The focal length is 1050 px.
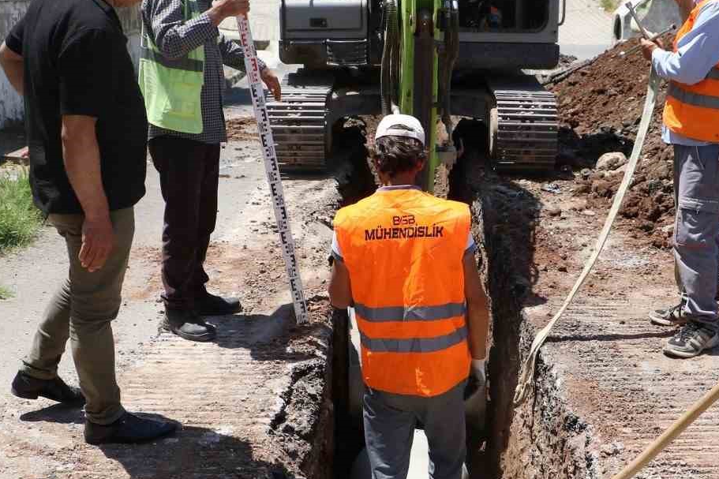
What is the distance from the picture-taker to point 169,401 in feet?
16.6

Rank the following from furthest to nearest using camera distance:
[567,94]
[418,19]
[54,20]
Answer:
[567,94], [418,19], [54,20]

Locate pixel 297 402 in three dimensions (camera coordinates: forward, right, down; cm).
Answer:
(527, -31, 81)

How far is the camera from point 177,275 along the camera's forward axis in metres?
5.81

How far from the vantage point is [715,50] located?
5.13 m

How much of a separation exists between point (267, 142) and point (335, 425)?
224cm

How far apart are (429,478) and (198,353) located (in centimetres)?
176

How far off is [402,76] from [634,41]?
7588 mm

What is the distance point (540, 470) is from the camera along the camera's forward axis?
5.46 m

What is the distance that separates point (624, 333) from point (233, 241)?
10.5 feet

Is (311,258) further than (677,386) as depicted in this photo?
Yes

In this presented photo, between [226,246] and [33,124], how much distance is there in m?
3.61

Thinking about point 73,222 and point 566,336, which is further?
point 566,336

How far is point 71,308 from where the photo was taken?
4.38 meters

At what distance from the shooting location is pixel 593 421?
4797mm

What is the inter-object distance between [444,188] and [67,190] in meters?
6.89

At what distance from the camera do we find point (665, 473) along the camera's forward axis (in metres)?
4.29

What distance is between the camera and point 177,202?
5.66 m

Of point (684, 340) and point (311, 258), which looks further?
point (311, 258)

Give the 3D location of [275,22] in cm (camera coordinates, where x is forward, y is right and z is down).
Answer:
(2343, -184, -479)

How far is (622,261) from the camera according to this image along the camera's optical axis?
23.5ft

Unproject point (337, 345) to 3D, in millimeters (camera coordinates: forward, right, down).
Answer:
(6968, -144, 700)

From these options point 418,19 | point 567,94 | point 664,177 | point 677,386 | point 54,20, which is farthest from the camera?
point 567,94
